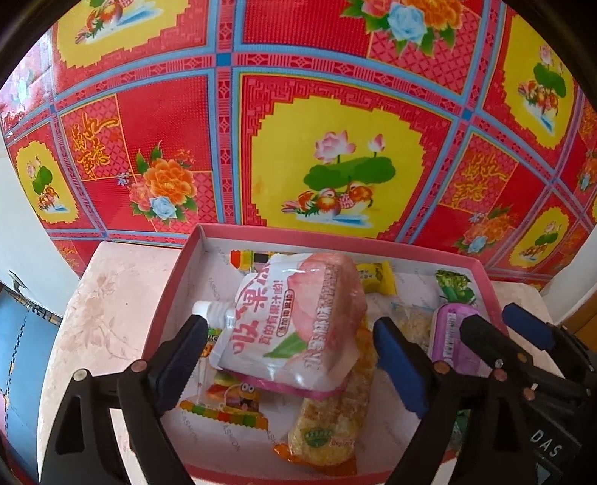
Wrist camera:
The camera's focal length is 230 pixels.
Looking at this photo, what's the depth of the spot at [332, 134]? Reply in plain English.
=> Looks like 12.4 cm.
Now determine: the spot at [219, 310] or the spot at [220, 225], which is farther from the camera? Reply in plain English.
=> The spot at [220, 225], it's more distant.
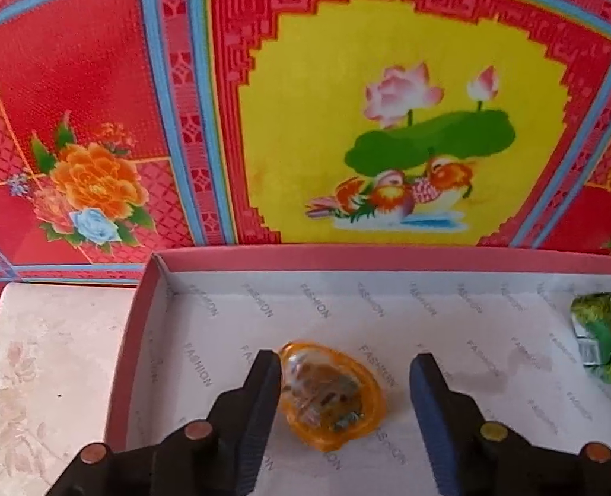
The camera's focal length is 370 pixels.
Looking at this photo, what's the depth of the green-wrapped snack at pixel [608, 339]? Reply in plain English.
=> Looks like 12.9 cm.
Now determine: the shallow pink box at pixel [388, 256] or the spot at [539, 153], which is farther from the camera? Reply in plain English.
=> The shallow pink box at pixel [388, 256], it's more distant.
